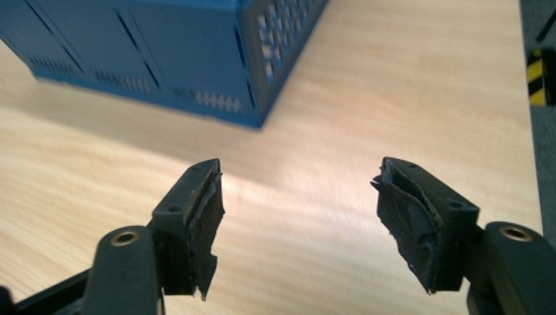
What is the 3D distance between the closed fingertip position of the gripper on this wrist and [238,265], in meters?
0.082

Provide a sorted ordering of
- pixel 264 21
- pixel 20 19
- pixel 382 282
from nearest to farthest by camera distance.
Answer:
1. pixel 382 282
2. pixel 264 21
3. pixel 20 19

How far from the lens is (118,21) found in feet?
0.597

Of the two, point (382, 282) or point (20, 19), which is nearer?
point (382, 282)

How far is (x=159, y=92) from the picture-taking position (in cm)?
22.9

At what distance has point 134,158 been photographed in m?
0.216

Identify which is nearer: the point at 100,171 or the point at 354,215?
the point at 354,215

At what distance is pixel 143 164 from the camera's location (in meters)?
0.211

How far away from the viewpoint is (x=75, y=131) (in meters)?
0.237

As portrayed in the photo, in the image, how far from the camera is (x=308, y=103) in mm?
232

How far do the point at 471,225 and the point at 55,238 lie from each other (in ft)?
0.741

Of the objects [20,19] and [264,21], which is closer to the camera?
[264,21]

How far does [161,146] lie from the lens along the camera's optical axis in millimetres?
219

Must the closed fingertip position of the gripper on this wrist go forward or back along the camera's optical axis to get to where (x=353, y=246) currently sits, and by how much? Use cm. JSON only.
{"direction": "forward", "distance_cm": 5.2}

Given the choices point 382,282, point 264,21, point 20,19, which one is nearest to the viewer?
point 382,282

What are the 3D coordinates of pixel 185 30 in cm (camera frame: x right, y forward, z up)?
(-5.4, 16.8, 7.5)

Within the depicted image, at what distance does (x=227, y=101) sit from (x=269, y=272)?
0.392 feet

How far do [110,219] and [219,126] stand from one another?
100 millimetres

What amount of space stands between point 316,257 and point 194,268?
4.12 inches

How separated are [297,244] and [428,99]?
0.155m

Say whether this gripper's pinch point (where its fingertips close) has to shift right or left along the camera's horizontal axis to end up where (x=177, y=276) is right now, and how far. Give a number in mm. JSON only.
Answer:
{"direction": "left", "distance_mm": 34}

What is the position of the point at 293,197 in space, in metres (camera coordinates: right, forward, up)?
(0.010, 0.185, -0.026)

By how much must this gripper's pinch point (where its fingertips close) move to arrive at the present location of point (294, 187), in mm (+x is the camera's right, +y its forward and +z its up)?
(2, 77, -13)

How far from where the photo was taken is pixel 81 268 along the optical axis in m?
0.171

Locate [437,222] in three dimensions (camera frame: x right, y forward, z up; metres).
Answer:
(0.039, 0.070, -0.016)

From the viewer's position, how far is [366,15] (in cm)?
29.7

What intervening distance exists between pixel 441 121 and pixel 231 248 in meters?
0.174
